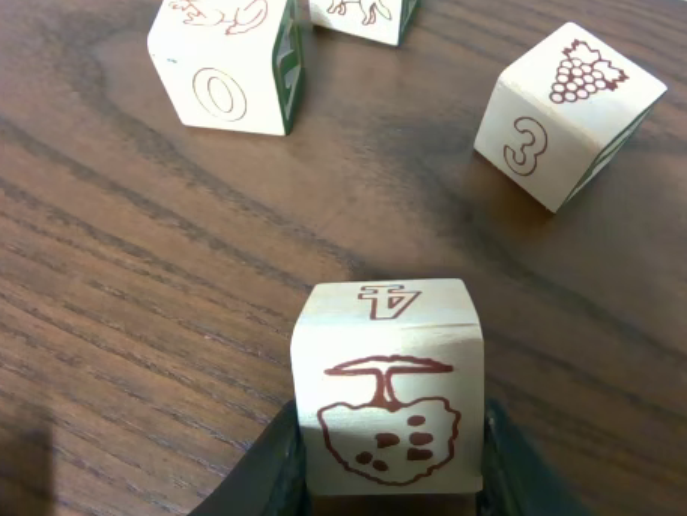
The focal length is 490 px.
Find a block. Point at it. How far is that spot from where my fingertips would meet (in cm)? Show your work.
Where the fingertips would meet: pixel (383, 443), depth ≈ 9.5 cm
Block: pixel (387, 336), depth ≈ 7.8 cm
Forward = object depth - fingertip depth = 7.8 - 9.5 = -1.7 cm
Right of the fingertips ≈ 0.1 cm
Down from the fingertips ≈ -2.3 cm
Total distance = √(forward² + right² + down²) = √((-1.7)² + 0.1² + (-2.3)²) = 2.9 cm
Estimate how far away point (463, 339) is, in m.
0.078
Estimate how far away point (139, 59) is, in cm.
15.1
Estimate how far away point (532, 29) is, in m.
0.166
